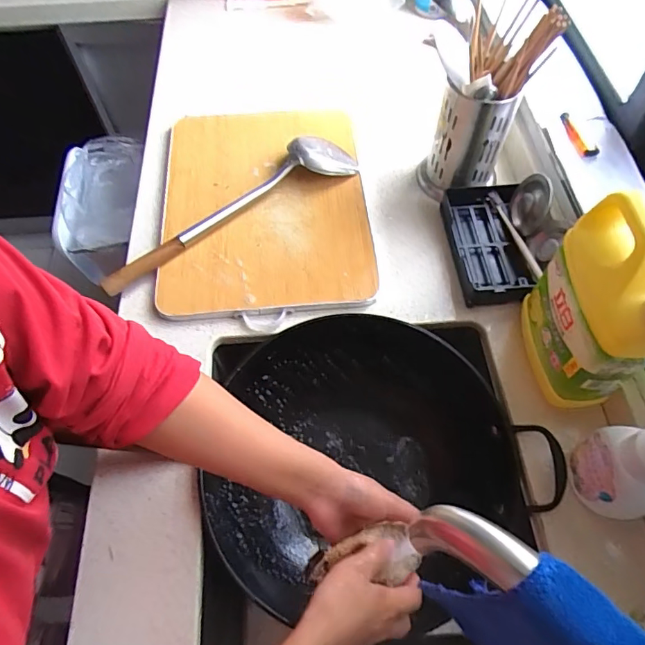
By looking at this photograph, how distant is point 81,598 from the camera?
0.480 m

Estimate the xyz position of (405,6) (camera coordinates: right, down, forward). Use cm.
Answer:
(17.0, -64.7, 99.5)

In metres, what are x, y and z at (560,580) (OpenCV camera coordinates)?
(0.100, 0.108, 0.203)

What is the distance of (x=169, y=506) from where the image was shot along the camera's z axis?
0.519 m

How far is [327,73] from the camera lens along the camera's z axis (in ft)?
3.952

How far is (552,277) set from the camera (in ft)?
1.704

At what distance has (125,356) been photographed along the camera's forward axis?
14.96 inches

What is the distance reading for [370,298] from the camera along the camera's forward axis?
636mm

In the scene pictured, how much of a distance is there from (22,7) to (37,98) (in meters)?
0.319

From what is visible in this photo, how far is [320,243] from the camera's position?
0.682m

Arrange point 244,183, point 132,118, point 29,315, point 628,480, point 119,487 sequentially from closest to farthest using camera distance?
point 29,315, point 628,480, point 119,487, point 244,183, point 132,118

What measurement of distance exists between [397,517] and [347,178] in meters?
0.500

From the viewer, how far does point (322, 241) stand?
2.246ft

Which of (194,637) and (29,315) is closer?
(29,315)

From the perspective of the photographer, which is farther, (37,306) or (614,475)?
(614,475)

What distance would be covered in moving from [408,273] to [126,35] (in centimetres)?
95.1

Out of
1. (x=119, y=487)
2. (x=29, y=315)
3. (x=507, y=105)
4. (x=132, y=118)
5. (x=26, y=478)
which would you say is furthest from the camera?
(x=132, y=118)

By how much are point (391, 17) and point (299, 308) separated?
29.50 inches

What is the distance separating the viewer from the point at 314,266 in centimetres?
66.1

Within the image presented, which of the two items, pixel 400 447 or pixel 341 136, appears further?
pixel 341 136

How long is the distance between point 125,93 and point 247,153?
671 mm

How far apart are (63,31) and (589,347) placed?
4.316 ft

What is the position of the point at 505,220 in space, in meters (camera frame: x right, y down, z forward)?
(0.265, -0.148, 0.702)
